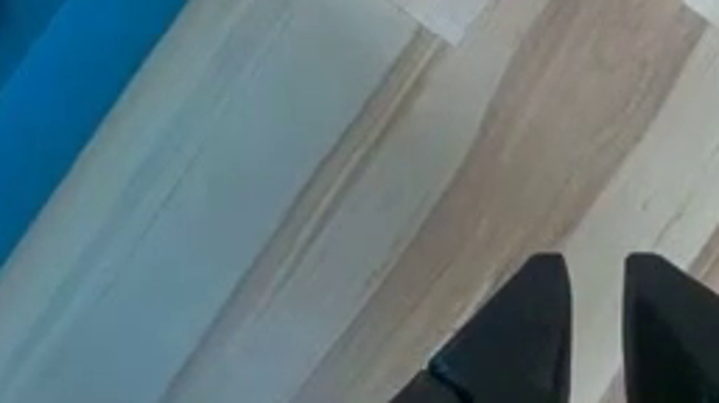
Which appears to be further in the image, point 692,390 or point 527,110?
point 527,110

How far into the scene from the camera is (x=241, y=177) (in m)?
0.25

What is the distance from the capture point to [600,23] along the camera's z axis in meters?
0.24

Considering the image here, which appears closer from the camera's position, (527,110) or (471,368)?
(471,368)

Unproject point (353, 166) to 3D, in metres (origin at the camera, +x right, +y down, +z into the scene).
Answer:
(-0.001, -0.010, 0.251)

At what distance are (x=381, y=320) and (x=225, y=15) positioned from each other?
3.67 inches

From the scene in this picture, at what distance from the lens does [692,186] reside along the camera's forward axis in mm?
239

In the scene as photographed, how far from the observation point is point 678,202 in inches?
9.43

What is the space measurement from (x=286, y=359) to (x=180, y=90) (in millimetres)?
78

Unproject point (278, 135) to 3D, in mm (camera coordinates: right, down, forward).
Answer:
(-21, -18, 253)

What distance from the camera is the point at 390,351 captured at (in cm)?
25.0

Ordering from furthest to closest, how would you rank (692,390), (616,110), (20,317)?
(20,317) → (616,110) → (692,390)

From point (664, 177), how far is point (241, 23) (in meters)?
0.12

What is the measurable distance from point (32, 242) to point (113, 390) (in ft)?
0.15

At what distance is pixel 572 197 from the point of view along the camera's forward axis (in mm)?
243

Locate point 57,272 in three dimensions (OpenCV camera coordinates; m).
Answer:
(-0.078, 0.018, 0.261)

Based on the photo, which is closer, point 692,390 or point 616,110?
point 692,390

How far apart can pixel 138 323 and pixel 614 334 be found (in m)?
0.13

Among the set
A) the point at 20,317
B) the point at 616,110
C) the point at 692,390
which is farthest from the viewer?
the point at 20,317

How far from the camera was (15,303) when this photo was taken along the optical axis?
262 millimetres

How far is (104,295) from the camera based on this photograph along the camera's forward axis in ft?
0.85

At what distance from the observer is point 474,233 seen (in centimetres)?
24.7

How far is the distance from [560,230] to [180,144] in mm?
105
